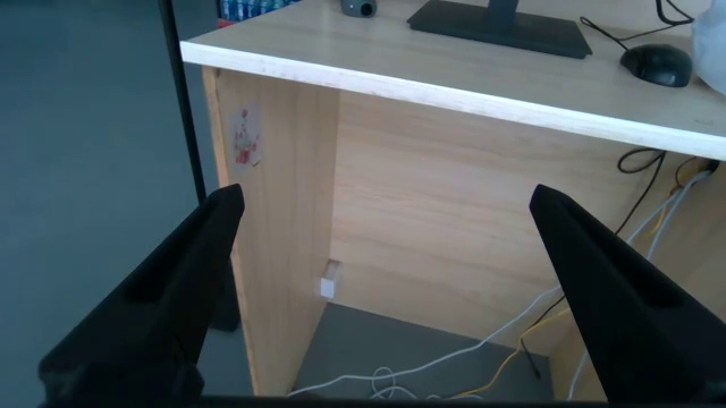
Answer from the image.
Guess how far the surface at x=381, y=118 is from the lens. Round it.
80 centimetres
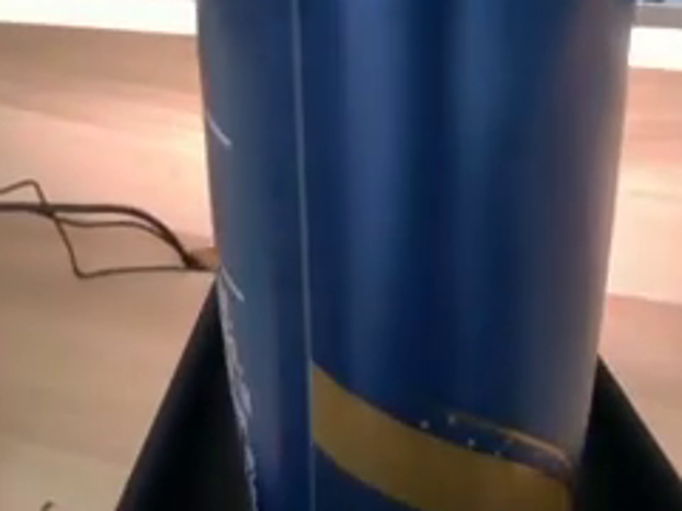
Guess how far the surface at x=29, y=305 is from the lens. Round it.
55 centimetres
